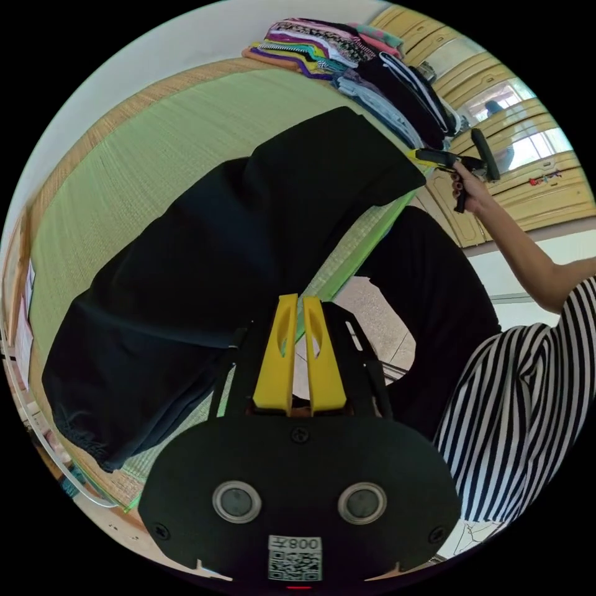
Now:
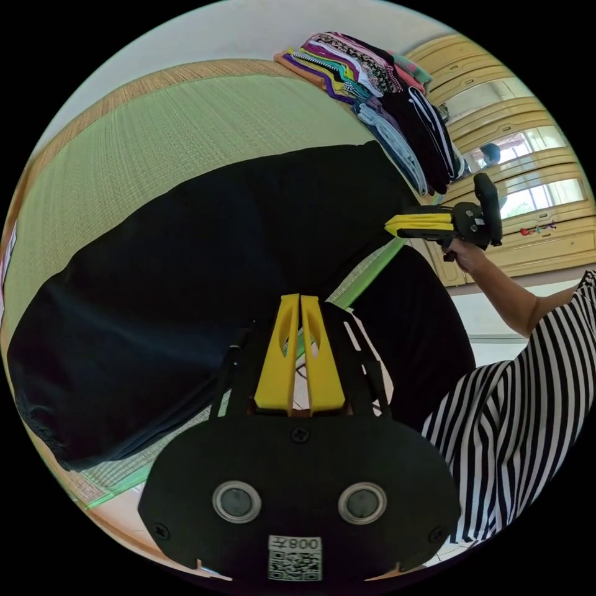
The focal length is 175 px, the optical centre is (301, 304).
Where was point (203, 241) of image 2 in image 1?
[215, 232]
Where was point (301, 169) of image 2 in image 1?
[291, 152]
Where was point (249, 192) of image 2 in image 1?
[247, 183]
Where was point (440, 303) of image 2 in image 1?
[453, 260]
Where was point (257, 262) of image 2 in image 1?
[265, 242]
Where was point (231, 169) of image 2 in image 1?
[227, 166]
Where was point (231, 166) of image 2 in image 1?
[226, 163]
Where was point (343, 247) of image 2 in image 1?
[343, 216]
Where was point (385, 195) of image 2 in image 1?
[380, 161]
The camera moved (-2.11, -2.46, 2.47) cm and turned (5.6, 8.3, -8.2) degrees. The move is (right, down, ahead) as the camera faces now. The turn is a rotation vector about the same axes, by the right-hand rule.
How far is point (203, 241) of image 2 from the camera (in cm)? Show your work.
Match in image 1: (215, 232)
Lens distortion: too large to triangulate
Depth by eye ≈ 21.5 cm
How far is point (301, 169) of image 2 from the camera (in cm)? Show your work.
Match in image 1: (291, 152)
Lens distortion: too large to triangulate
Depth by eye ≈ 30.3 cm
